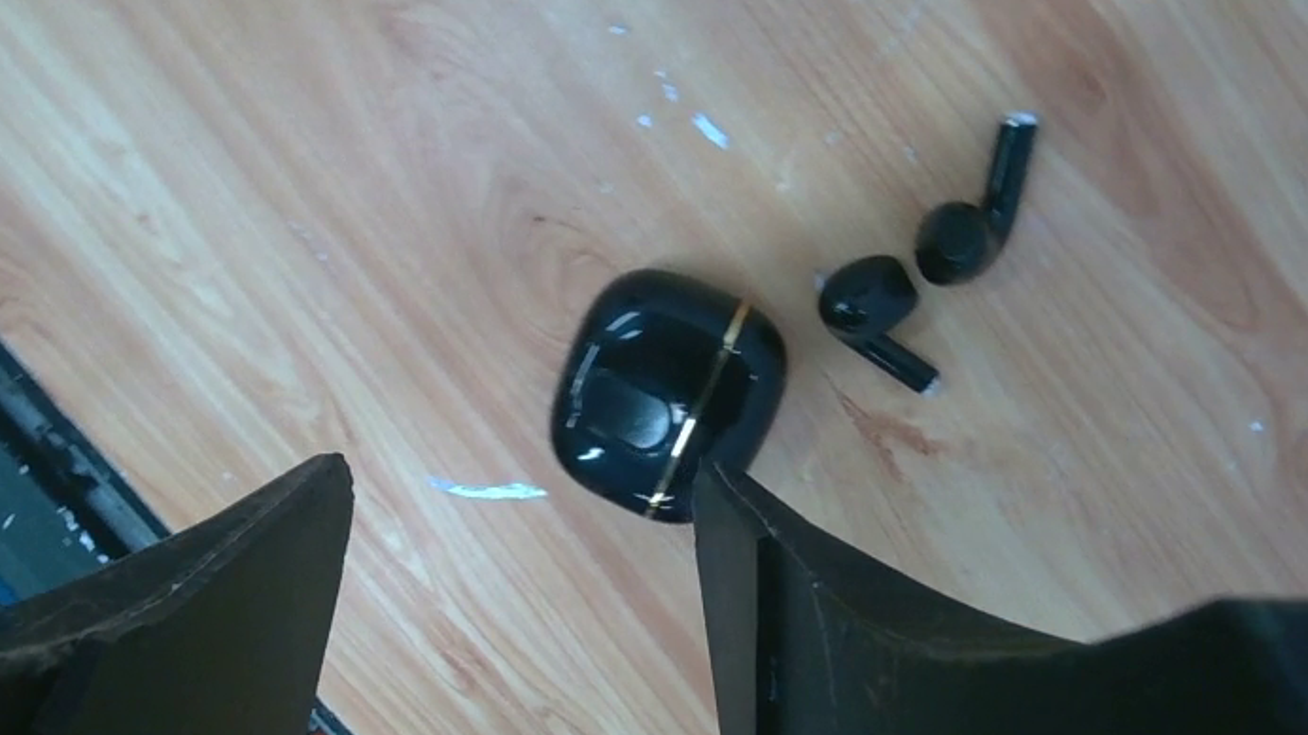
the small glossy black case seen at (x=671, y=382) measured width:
4.2 centimeters
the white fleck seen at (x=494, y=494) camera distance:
21.5 centimeters
